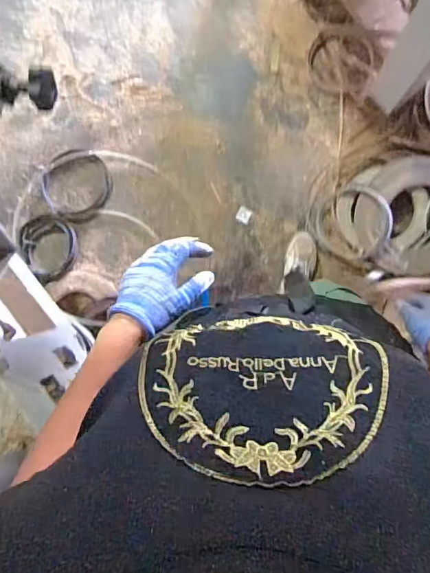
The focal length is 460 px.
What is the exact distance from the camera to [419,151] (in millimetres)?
1325

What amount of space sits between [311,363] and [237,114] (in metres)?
1.290

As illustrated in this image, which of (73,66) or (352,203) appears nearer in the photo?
(352,203)

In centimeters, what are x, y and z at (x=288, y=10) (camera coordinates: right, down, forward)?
(22.3, -84.0, 139.8)

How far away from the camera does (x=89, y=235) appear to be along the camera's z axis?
1.533 meters

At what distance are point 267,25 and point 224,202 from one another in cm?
55.5

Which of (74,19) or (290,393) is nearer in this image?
(290,393)

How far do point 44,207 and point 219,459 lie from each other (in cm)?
145.5

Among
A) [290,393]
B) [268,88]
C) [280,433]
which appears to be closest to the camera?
[280,433]

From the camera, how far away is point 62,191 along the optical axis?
1538mm

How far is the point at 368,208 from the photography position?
51.89 inches

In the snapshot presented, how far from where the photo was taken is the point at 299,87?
55.61 inches

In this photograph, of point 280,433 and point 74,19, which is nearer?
point 280,433

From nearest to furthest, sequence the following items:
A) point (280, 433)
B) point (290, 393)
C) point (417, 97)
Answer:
point (280, 433) < point (290, 393) < point (417, 97)

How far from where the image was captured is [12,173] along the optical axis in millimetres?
1594

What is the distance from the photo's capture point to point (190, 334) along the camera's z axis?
1.184 ft

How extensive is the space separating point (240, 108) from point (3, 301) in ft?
3.050

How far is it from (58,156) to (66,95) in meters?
0.210

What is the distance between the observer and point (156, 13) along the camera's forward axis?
1.478m

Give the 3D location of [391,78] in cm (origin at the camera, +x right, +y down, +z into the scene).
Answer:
(51.5, -60.5, 133.5)

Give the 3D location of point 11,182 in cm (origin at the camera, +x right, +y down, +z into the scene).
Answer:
(-70.8, -36.2, 159.6)

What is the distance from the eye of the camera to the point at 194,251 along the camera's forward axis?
0.550 meters

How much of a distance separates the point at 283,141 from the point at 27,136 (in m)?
0.864
